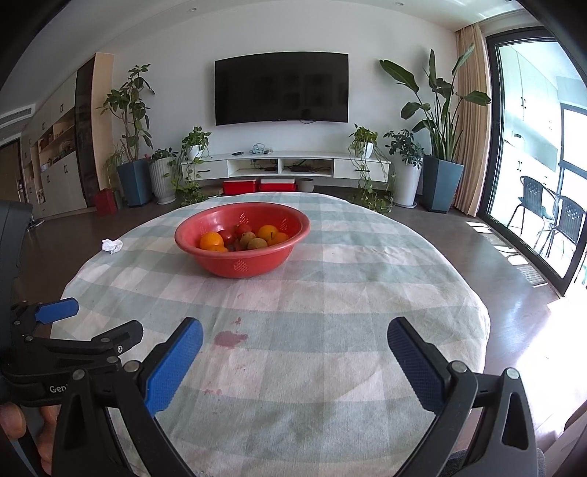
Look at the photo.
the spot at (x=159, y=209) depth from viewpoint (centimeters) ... 203
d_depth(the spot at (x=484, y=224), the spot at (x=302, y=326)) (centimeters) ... 157
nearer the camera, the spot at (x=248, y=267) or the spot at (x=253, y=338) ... spot at (x=253, y=338)
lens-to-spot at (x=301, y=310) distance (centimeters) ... 25
